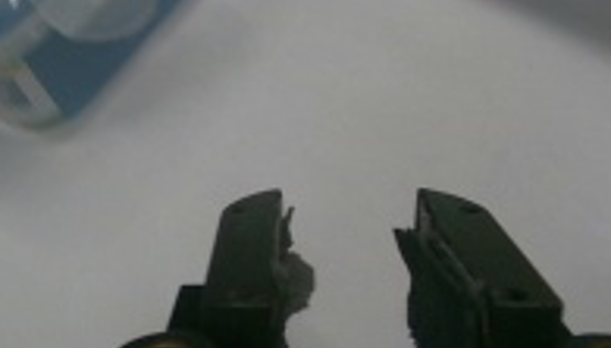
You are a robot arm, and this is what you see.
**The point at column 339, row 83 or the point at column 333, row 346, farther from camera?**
point at column 339, row 83

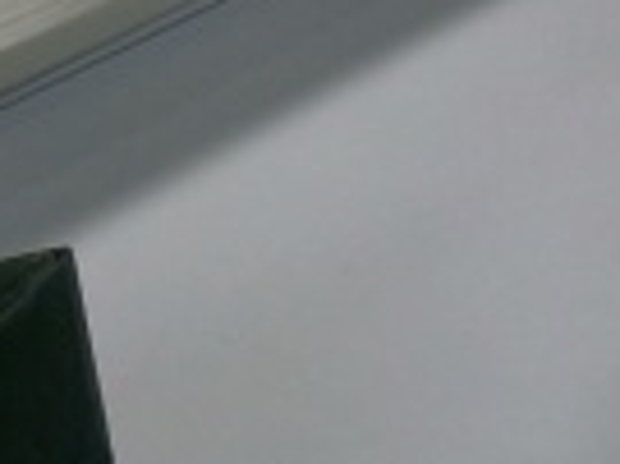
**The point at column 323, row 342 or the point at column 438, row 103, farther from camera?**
point at column 438, row 103

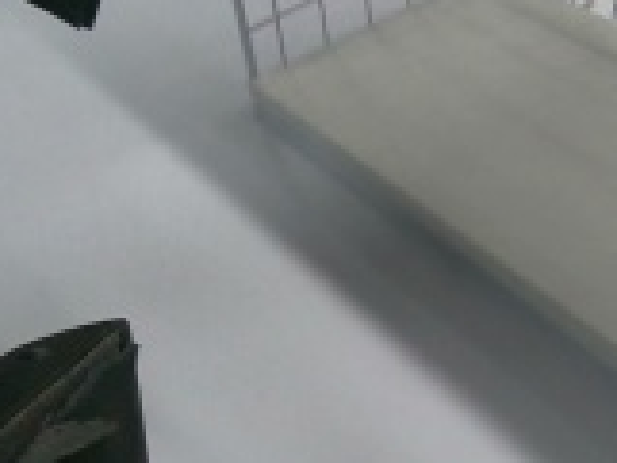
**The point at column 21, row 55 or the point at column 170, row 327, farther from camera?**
point at column 21, row 55

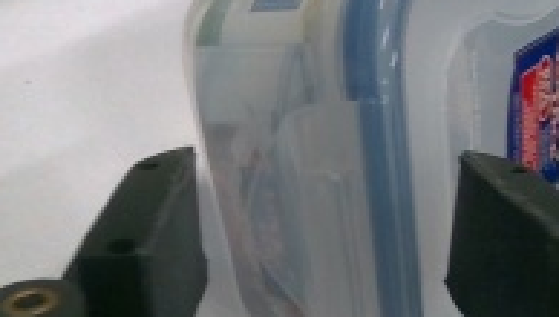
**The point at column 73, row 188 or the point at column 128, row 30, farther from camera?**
point at column 128, row 30

